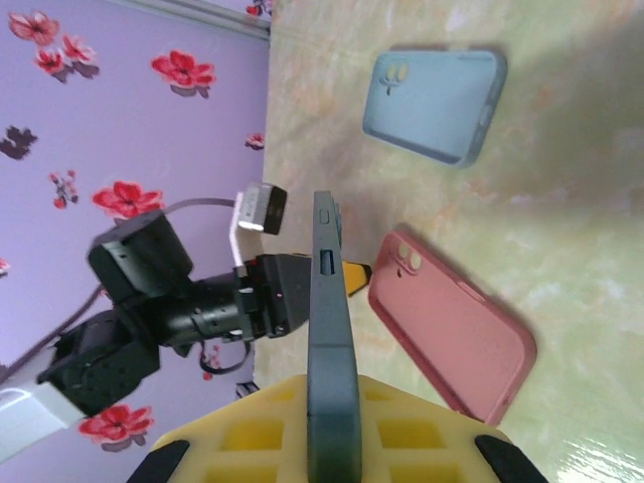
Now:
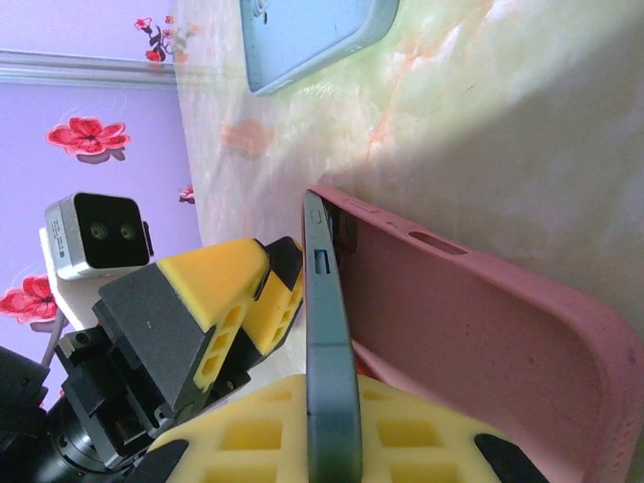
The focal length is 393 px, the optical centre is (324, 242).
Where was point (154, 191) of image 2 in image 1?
[226, 132]
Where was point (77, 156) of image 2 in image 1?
[171, 86]
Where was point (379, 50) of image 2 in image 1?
[457, 173]
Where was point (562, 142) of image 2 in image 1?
[518, 266]
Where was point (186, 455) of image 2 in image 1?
on the gripper
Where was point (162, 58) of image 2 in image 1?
[258, 14]
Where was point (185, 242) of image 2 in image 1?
[243, 181]
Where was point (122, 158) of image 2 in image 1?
[206, 96]
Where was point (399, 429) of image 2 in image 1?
on the gripper
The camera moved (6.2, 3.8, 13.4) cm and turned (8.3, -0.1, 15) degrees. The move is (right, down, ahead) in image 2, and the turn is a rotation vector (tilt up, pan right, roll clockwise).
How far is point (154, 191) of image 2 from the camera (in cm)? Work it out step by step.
In image 1: (226, 132)
Lens distortion: small
With the camera's turn undone = (226, 132) rotated by (-8.3, 0.1, -15) degrees = (212, 219)
Shift in x = 212 - 154 = 58 px
Pixels from centre = 212 - 324 = -112 px
Depth = (focal length * move right - pixels from centre * move ahead) / shift = (393 * 6.2 - (-112) * 13.4) / 58 = (2436.6 - (-1500.8)) / 58 = 3937.4 / 58 = 67.9 cm
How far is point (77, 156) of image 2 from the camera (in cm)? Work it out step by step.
In image 1: (171, 86)
Lens distortion: small
With the camera's turn undone = (171, 86) rotated by (-8.3, 0.1, -15) degrees = (151, 190)
Shift in x = 151 - 77 = 74 px
Pixels from centre = 151 - 324 = -173 px
Depth = (focal length * move right - pixels from centre * move ahead) / shift = (393 * 6.2 - (-173) * 13.4) / 74 = (2436.6 - (-2318.2)) / 74 = 4754.8 / 74 = 64.3 cm
